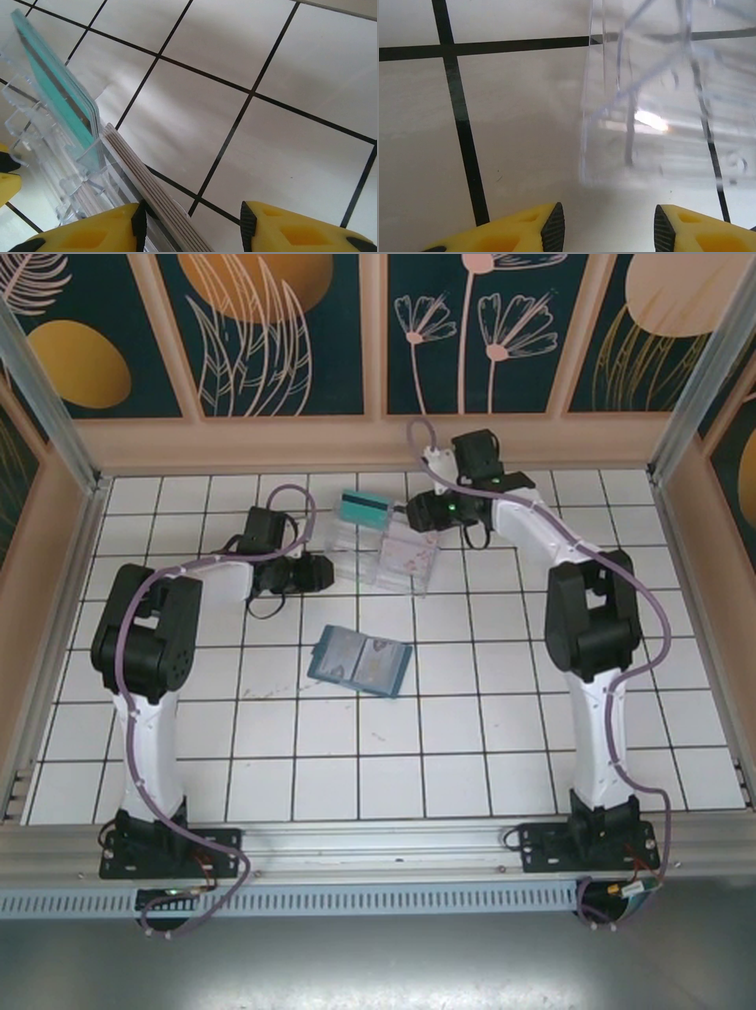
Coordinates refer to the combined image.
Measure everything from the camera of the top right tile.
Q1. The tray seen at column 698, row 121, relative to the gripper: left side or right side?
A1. right

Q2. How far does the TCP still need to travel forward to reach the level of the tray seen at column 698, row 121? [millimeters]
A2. 47 millimeters

